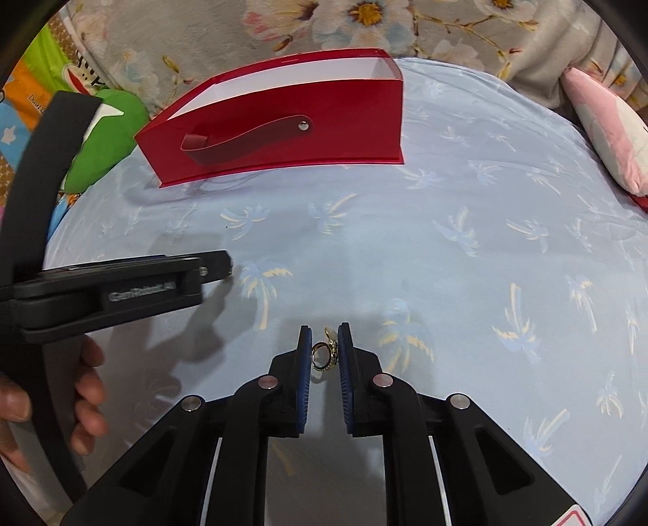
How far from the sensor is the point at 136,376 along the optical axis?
142 millimetres

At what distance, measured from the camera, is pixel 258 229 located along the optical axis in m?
0.21

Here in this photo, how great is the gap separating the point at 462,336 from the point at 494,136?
12.48 inches

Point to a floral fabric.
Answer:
[364,28]

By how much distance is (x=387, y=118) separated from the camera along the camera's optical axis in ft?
0.66

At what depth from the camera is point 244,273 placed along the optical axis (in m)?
0.18

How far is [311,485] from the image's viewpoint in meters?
0.10

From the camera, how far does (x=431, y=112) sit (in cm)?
31.4

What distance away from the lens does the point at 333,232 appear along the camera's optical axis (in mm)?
193

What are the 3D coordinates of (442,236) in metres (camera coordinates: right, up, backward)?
(0.089, 0.027, -0.177)

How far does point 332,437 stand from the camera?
11.4 centimetres

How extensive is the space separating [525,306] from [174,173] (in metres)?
0.40

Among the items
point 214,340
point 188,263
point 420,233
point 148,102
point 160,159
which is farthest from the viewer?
point 148,102

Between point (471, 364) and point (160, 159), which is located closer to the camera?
point (471, 364)

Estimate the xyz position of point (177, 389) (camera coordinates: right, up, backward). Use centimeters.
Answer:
(-10.1, -8.0, -13.7)

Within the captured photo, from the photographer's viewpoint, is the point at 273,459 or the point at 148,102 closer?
the point at 273,459

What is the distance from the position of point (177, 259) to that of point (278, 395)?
6.7cm

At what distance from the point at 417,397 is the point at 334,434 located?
74mm
